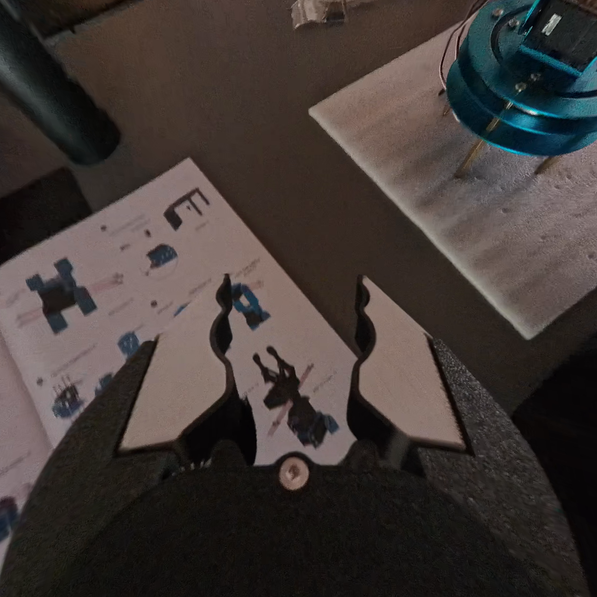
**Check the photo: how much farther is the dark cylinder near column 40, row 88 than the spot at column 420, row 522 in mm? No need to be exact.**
The dark cylinder near column 40, row 88 sits 156mm further back.

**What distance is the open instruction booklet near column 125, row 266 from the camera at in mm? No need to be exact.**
That's 226mm.

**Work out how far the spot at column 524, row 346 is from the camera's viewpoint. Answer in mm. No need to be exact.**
Roughly 199mm from the viewpoint.

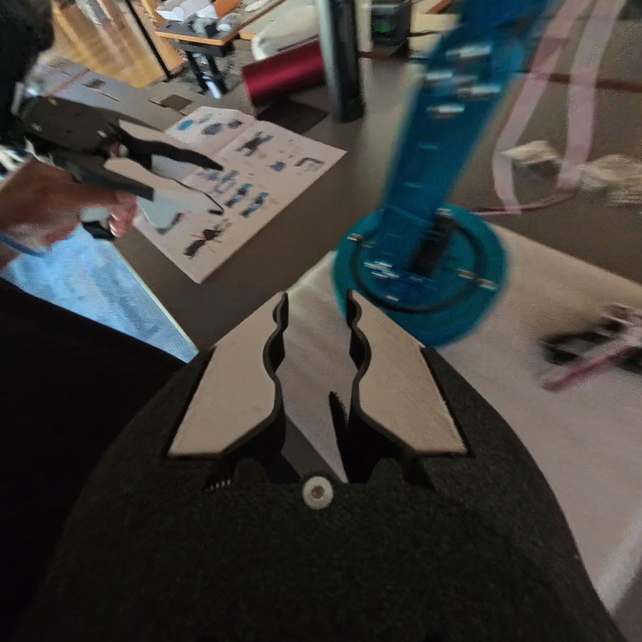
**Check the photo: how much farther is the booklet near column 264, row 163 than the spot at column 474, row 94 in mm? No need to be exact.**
The booklet near column 264, row 163 sits 348mm further back.

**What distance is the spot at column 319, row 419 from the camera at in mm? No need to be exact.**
That's 229mm.

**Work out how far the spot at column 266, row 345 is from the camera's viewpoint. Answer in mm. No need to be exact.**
Roughly 95mm from the viewpoint.

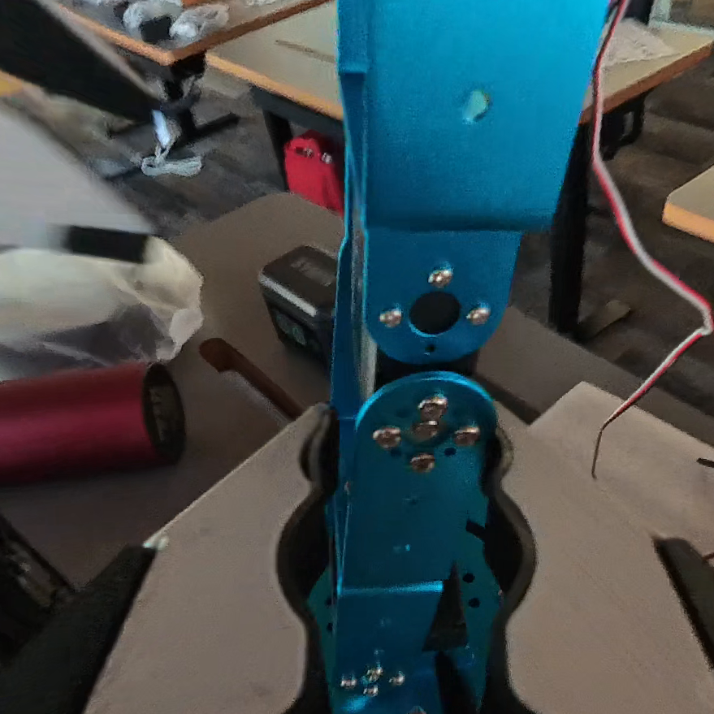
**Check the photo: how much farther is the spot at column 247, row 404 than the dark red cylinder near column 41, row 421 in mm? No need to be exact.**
The spot at column 247, row 404 sits 57mm further back.

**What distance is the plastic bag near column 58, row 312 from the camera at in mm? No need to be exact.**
That's 452mm.

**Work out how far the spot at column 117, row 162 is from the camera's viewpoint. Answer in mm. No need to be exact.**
Roughly 3682mm from the viewpoint.

